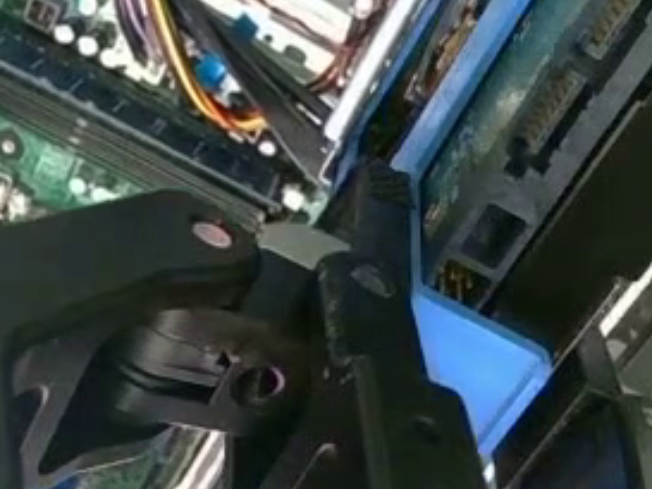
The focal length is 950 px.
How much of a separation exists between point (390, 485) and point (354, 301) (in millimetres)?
34

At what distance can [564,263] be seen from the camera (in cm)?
12.3

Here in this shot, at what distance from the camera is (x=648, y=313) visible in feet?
0.707

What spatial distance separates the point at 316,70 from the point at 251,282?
267 mm

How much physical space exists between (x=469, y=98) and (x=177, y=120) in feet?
0.779

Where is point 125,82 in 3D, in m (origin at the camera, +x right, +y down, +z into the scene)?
(-0.073, -0.059, 0.358)

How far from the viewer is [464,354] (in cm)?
11.8

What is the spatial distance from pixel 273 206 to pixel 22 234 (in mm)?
271

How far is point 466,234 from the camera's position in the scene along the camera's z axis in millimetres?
126

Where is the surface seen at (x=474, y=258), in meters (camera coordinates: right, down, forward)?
(0.020, 0.002, 0.127)

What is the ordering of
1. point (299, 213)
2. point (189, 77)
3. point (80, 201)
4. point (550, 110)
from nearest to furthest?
point (550, 110) → point (189, 77) → point (299, 213) → point (80, 201)

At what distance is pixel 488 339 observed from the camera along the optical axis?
0.118 m

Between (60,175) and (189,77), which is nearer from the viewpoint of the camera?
(189,77)

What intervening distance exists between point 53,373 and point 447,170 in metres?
0.069

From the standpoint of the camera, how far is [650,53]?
11.2cm

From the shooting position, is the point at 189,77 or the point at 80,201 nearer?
the point at 189,77

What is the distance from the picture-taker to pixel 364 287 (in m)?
0.114

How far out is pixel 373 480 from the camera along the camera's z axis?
0.078 metres

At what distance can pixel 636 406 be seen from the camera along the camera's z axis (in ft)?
0.395

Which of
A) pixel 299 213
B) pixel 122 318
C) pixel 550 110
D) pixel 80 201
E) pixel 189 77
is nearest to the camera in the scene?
pixel 122 318

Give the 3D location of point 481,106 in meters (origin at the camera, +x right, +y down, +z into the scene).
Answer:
(0.022, -0.020, 0.136)

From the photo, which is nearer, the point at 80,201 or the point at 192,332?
the point at 192,332

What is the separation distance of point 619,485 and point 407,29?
0.127m
